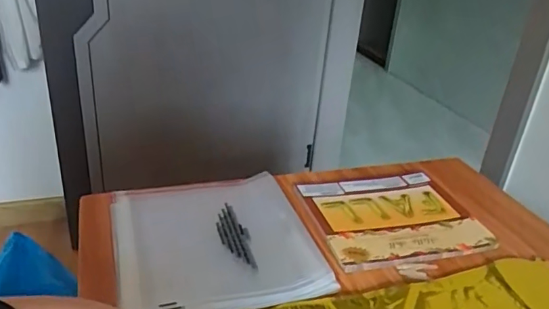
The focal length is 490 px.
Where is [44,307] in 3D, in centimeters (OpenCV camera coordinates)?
(-16.2, 10.8, 33.8)

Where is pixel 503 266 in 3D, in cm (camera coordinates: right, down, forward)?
(24.6, 12.0, 52.2)

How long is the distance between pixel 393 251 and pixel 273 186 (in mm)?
161

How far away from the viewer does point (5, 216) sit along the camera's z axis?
5.608 ft

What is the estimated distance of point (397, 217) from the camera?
0.588 meters

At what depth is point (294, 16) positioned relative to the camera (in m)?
1.441

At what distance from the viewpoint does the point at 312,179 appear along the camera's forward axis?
2.131ft

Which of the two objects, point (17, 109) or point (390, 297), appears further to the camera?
point (17, 109)

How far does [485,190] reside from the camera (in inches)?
26.27

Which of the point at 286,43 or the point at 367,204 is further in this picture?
the point at 286,43

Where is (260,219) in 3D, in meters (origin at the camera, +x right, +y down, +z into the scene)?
(-0.016, 0.075, 0.560)

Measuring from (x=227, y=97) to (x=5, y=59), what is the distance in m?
0.694

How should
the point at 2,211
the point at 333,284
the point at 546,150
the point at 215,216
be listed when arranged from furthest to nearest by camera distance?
the point at 2,211 → the point at 546,150 → the point at 215,216 → the point at 333,284

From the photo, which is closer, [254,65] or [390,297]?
[390,297]

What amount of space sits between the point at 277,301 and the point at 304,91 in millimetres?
1376

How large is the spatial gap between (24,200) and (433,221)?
1.564m

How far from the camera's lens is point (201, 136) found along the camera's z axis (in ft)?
6.099

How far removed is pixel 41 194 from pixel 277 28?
1.019 meters

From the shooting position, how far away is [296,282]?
461mm

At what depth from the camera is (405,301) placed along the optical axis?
0.460 m

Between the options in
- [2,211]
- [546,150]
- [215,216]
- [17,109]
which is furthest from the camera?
[2,211]

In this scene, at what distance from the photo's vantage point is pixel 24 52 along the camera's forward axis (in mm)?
1404

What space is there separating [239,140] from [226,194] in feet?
4.250
